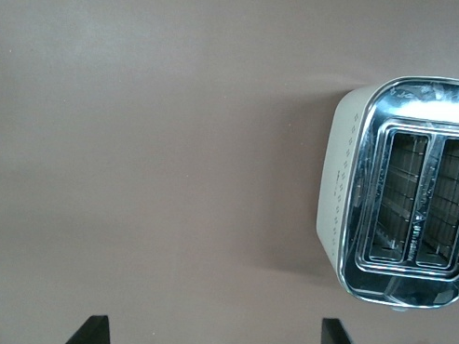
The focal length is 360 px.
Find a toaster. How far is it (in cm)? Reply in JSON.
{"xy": [419, 144], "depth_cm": 37.2}
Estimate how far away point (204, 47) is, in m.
0.525
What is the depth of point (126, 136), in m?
0.557
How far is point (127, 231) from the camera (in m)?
0.590
